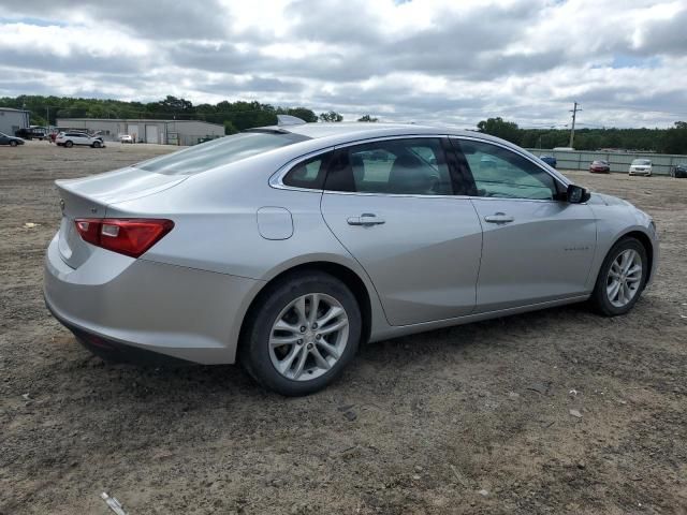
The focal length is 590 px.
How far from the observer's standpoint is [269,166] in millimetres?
3408

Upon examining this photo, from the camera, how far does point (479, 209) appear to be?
4.09 meters

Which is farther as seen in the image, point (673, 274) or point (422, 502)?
point (673, 274)

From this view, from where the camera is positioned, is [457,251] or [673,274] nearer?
[457,251]

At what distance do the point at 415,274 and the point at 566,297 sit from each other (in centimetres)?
169

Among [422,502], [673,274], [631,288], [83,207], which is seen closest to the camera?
[422,502]

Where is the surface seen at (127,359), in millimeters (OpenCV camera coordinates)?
(-1107, 525, 3045)

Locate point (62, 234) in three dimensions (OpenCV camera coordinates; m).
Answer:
(-1.65, -0.14, 3.49)

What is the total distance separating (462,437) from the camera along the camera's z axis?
3.11 m

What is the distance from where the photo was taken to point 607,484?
274 centimetres

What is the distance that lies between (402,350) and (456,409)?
0.95 m

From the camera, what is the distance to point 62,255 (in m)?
3.35

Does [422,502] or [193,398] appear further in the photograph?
[193,398]

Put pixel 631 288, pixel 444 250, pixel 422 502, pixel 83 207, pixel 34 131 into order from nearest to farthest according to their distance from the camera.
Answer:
pixel 422 502 → pixel 83 207 → pixel 444 250 → pixel 631 288 → pixel 34 131

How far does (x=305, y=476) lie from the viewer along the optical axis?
273cm

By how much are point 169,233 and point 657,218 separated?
13.4m

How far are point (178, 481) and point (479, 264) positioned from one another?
2.39m

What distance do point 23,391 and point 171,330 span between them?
113cm

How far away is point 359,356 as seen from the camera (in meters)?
4.18

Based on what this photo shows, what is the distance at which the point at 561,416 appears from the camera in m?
3.37

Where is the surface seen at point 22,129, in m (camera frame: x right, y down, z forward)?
(-41.78, -16.67, 77.31)

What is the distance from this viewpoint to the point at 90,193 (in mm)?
3254

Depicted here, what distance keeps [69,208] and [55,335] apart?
138cm
